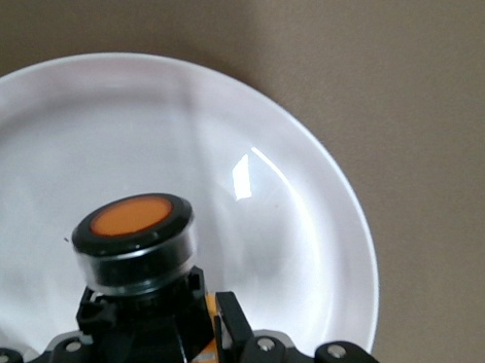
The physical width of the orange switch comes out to 3 cm.
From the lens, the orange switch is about 10 cm away.
